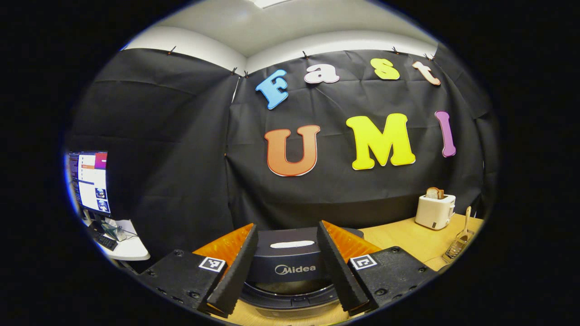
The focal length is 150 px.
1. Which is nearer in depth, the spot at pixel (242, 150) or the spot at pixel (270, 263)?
spot at pixel (270, 263)
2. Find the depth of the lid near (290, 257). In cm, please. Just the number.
10.2
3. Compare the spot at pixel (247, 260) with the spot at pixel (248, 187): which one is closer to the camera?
spot at pixel (247, 260)
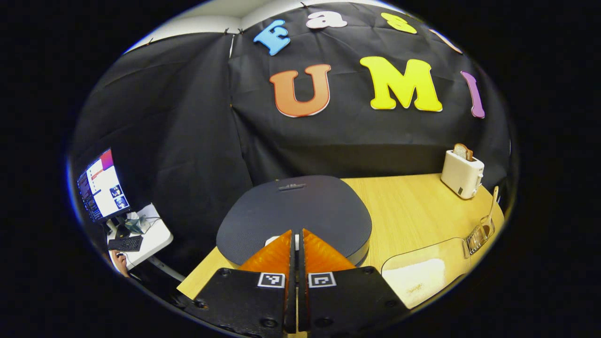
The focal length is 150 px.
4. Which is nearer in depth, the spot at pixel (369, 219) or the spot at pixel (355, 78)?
spot at pixel (369, 219)
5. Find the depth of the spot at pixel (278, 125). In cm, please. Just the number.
66.7
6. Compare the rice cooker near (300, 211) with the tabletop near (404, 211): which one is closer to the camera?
rice cooker
